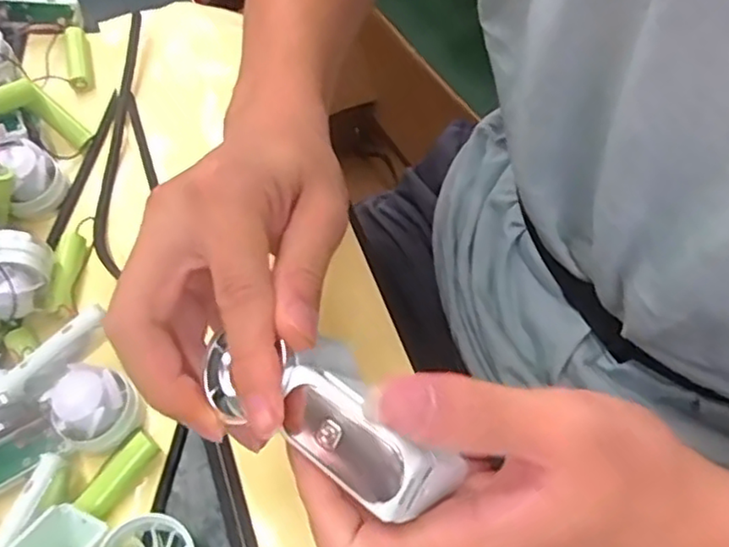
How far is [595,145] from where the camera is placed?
1.084 ft

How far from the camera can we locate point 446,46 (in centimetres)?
145.4

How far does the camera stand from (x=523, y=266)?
447 millimetres

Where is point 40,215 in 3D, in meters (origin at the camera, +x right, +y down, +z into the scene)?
(-0.191, -0.034, 0.385)

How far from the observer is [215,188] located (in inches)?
9.10

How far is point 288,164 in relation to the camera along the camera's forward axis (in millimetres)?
254

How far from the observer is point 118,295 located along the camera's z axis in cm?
22.8

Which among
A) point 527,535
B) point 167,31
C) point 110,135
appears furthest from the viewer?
point 167,31

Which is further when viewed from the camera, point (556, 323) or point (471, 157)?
point (471, 157)

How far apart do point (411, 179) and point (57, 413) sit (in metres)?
0.35

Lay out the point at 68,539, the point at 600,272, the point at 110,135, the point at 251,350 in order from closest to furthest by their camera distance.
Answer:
the point at 251,350
the point at 68,539
the point at 600,272
the point at 110,135

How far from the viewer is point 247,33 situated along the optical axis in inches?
13.65

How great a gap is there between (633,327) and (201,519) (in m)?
0.25

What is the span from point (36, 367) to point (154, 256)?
117 millimetres

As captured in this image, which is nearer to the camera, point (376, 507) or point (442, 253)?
point (376, 507)

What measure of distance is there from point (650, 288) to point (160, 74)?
33.4 centimetres

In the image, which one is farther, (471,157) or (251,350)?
(471,157)

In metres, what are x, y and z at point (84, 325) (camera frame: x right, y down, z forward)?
(-0.133, 0.025, 0.311)

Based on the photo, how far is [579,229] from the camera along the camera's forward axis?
1.274ft

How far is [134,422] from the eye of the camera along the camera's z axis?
0.32 metres

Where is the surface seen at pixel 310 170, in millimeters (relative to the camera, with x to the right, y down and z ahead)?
(-21, -41, 259)

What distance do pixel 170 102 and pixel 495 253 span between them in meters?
0.24

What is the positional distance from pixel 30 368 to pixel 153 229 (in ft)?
0.40
